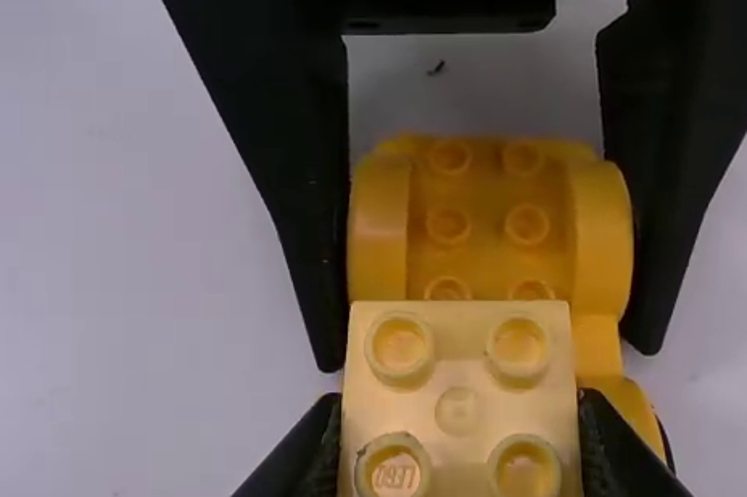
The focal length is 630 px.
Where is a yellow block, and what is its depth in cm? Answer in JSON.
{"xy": [459, 454], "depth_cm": 8.1}
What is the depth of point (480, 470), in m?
0.08
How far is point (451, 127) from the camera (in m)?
0.17
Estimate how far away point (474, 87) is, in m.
0.18
